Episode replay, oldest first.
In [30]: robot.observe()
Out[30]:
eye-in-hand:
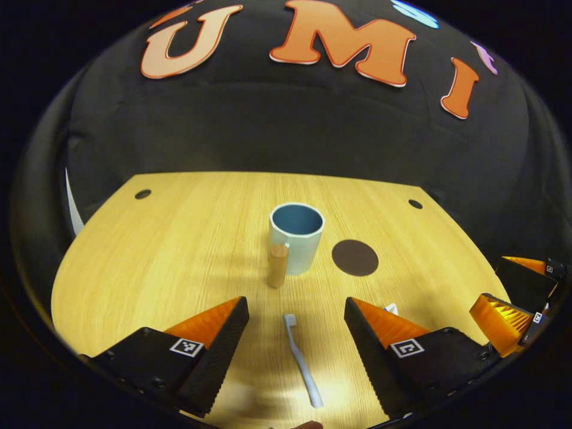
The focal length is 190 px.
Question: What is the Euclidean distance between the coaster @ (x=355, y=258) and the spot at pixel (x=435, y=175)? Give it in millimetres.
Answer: 591 millimetres.

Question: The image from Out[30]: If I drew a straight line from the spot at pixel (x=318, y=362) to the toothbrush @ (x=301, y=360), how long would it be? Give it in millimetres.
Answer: 22 millimetres.

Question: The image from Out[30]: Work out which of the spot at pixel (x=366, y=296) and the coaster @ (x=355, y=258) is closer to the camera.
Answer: The spot at pixel (x=366, y=296).

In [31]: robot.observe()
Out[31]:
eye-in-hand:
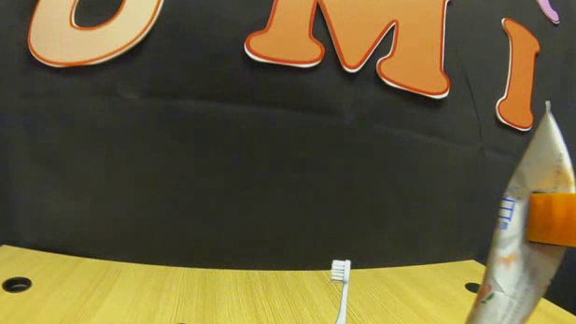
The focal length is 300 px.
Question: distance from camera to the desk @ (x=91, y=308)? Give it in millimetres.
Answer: 312 millimetres.

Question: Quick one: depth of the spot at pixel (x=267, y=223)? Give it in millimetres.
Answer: 507 millimetres.

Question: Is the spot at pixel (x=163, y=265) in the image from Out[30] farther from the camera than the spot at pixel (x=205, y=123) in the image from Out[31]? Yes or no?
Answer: No.

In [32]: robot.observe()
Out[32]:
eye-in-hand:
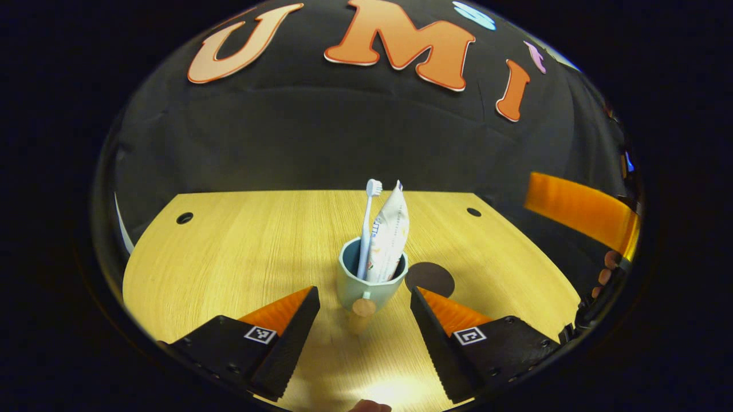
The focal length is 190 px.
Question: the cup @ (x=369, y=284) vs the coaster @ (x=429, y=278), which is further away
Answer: The coaster.

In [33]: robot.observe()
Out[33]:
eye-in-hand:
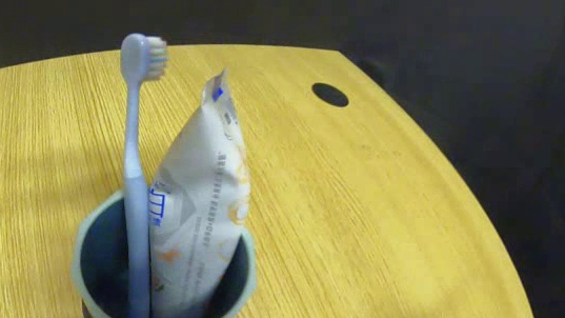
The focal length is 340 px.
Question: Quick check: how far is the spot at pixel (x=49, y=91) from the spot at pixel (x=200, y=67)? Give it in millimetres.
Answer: 195 millimetres.

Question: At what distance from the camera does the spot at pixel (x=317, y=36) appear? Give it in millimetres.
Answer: 540 millimetres.

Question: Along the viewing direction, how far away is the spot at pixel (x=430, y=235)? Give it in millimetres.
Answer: 385 millimetres.

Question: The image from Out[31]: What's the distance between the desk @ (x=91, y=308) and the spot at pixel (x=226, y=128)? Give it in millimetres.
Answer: 380 millimetres.

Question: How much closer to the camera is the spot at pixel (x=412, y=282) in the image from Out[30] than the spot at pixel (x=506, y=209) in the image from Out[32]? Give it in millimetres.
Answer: 568 millimetres.

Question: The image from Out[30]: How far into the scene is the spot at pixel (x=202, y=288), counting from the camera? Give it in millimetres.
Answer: 238 millimetres.

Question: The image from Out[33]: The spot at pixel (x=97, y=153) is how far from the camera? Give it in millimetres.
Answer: 282 millimetres.

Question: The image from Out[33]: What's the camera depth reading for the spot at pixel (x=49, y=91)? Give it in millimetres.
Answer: 314 millimetres.

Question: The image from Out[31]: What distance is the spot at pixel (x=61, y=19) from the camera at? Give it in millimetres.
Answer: 348 millimetres.

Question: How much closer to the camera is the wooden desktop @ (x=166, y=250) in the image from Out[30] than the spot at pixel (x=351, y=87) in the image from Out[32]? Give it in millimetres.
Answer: 53 millimetres.

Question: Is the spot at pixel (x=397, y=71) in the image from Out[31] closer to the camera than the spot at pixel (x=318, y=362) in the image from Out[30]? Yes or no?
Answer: No.

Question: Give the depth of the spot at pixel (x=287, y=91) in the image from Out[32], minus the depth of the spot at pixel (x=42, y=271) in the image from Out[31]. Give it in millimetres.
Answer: -53 millimetres.

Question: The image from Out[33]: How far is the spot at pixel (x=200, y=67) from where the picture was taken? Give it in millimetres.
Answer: 428 millimetres.

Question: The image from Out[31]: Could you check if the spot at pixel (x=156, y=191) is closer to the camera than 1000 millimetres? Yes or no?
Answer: Yes.

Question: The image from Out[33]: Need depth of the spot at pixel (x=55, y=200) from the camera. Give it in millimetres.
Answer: 232 millimetres.

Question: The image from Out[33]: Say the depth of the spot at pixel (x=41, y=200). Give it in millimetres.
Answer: 226 millimetres.

